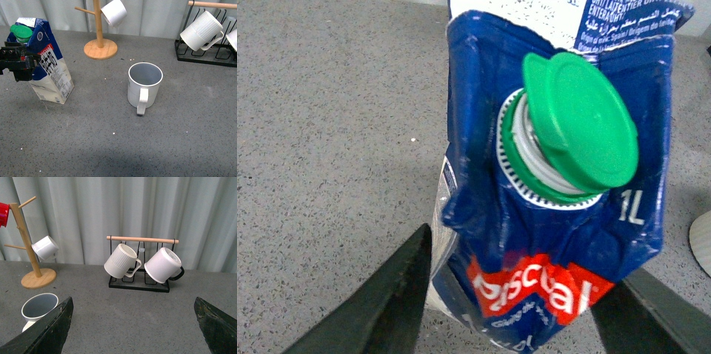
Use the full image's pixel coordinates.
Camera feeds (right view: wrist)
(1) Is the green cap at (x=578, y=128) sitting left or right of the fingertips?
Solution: right
